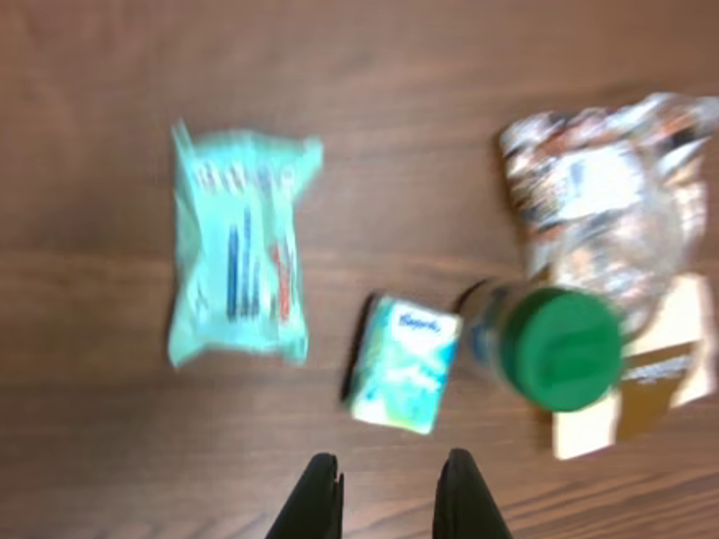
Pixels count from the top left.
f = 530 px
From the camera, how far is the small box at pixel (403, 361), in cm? Around 31.5 cm.
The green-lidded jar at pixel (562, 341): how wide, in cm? Around 8.7 cm across.
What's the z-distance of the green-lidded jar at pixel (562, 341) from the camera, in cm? 27.9 cm.
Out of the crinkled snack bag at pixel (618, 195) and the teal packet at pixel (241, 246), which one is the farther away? The crinkled snack bag sits farther back.
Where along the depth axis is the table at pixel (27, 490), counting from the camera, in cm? 30.1 cm.
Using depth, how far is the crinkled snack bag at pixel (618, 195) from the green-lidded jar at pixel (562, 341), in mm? It's about 121 mm.
